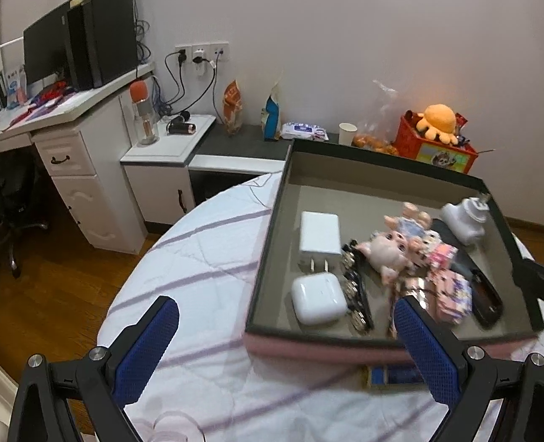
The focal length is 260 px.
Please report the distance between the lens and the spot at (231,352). 187 mm
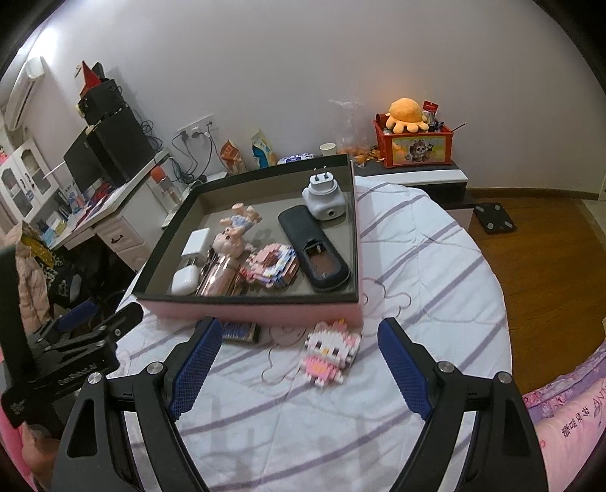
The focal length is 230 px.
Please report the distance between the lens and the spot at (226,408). 188 mm
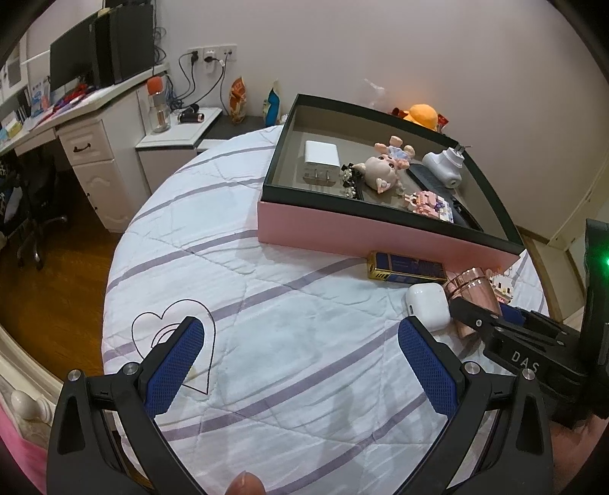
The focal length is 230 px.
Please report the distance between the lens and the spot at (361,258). 201 mm
